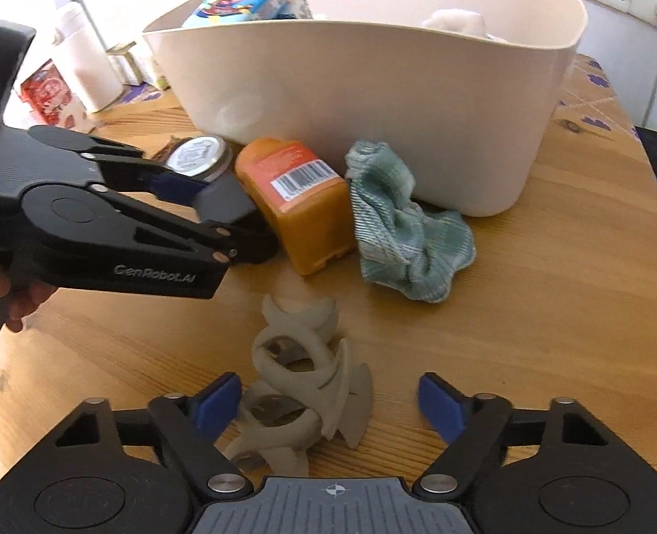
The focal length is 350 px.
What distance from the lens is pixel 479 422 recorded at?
76mm

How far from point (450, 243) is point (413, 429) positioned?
0.308ft

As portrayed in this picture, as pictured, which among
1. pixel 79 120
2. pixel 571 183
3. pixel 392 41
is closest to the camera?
pixel 392 41

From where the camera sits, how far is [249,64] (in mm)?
172

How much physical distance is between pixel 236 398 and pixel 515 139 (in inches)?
6.37

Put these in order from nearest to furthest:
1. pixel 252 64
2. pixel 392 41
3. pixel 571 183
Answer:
pixel 392 41, pixel 252 64, pixel 571 183

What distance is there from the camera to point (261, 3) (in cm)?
17.2

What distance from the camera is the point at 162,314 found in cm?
20.4

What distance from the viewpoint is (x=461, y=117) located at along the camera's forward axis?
14.1cm

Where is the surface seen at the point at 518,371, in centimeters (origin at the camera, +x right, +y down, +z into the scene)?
(9.2, 4.9, 15.2)

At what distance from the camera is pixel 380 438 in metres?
0.147

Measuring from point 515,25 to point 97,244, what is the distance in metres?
0.331

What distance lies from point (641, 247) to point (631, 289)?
0.134ft

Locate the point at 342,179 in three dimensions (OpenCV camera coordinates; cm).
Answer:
(0.6, -4.1, 16.6)

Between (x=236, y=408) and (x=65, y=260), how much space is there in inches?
3.12

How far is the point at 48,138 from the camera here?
0.135 meters

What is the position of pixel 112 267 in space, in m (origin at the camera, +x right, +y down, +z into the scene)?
(-0.071, -0.001, 0.104)

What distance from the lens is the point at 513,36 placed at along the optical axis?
236 millimetres

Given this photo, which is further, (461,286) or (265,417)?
(461,286)

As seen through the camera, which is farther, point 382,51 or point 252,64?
point 252,64

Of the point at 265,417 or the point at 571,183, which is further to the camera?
the point at 571,183

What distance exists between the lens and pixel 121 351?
194 millimetres

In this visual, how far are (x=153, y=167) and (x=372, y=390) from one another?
0.168m
